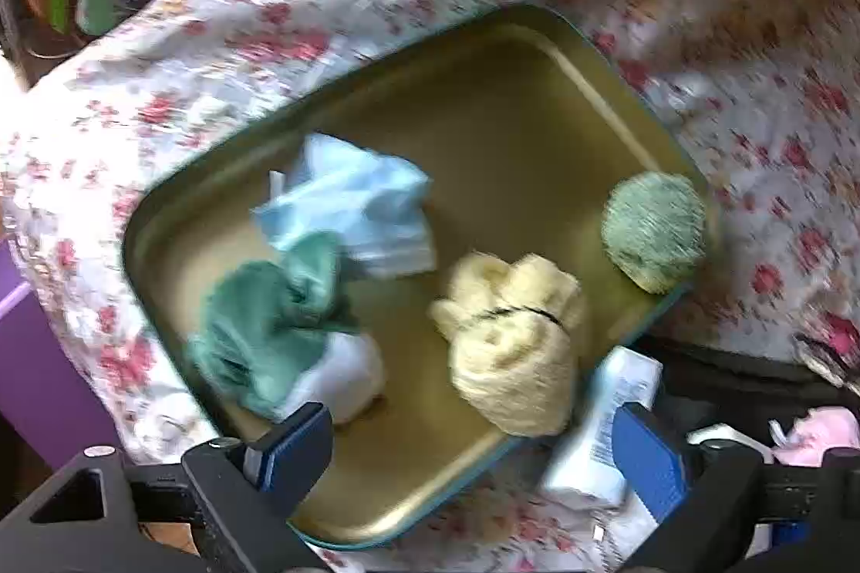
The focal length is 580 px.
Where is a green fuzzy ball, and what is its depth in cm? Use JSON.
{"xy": [653, 230], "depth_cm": 29.2}
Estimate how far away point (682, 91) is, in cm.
37.7
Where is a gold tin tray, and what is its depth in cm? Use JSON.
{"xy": [534, 85], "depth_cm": 35.0}
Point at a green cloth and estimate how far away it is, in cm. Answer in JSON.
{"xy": [271, 332], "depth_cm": 21.6}
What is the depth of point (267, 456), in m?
0.101
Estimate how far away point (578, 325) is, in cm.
26.7
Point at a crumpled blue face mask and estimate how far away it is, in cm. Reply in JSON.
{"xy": [349, 209], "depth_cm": 25.1}
